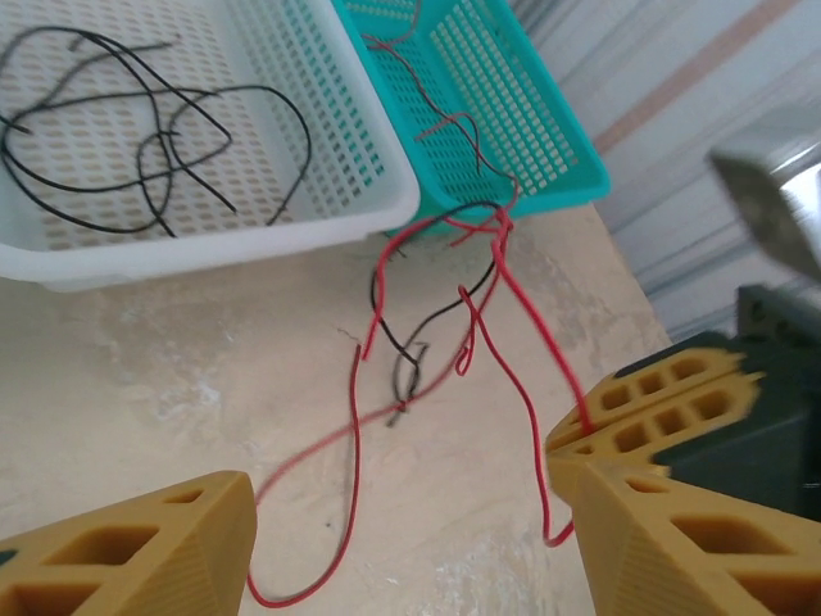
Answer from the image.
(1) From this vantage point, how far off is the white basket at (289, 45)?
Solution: 41.3 cm
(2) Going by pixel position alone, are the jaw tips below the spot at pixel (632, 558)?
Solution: No
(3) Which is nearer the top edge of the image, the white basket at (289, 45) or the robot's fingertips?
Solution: The white basket at (289, 45)
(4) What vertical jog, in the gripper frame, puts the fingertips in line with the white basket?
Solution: Up by 8.4 cm
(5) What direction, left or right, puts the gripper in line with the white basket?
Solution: Left
